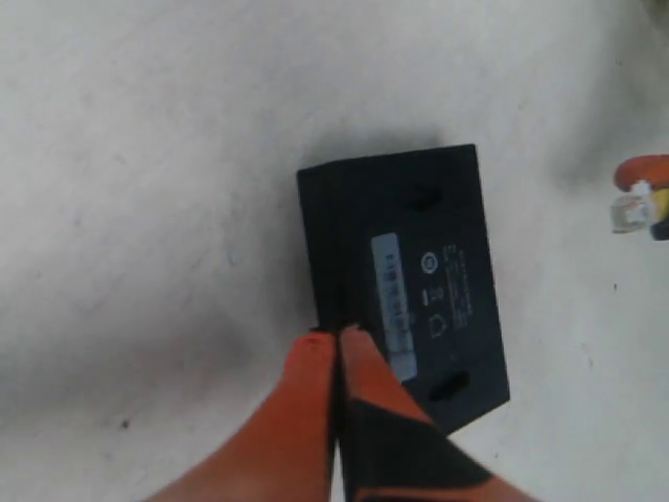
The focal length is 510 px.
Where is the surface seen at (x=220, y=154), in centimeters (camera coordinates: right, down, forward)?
(-3.0, -2.0, 13.8)

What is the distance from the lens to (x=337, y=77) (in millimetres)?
160

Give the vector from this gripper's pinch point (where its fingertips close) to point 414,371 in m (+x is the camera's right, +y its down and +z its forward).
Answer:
(0.020, 0.006, 0.017)

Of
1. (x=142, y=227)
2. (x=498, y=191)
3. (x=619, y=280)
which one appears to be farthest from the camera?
(x=619, y=280)

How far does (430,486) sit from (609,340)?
8.30 inches

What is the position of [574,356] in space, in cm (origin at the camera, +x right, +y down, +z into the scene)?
(10.3, 5.5, 22.2)

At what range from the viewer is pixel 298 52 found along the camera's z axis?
15.3cm

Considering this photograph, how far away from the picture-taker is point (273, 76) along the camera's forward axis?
14.8cm

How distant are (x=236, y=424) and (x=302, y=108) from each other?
0.09m

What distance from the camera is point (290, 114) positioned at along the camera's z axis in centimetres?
15.0

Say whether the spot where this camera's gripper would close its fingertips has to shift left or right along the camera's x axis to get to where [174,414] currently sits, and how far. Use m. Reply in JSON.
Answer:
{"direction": "left", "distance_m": 0.041}

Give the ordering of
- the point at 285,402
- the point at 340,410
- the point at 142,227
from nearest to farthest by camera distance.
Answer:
the point at 285,402 → the point at 340,410 → the point at 142,227

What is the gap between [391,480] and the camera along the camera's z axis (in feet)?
0.21

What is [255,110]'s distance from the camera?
144 mm

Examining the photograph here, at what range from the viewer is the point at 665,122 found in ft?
0.90

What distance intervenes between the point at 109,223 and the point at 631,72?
254 mm

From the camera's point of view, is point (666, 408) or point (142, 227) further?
point (666, 408)

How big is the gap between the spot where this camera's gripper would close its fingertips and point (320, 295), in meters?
0.03

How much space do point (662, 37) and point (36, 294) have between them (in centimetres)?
31.3

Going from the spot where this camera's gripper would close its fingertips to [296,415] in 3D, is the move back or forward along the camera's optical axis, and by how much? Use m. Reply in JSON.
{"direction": "back", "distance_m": 0.040}

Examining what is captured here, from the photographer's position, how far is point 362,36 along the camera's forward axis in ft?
0.54

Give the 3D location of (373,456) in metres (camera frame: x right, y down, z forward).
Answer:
(0.005, 0.031, 0.069)

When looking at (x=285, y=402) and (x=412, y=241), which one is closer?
(x=285, y=402)

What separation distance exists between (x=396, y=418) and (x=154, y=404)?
0.233 feet

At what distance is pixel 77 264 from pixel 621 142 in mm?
242

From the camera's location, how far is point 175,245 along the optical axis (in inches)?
5.11
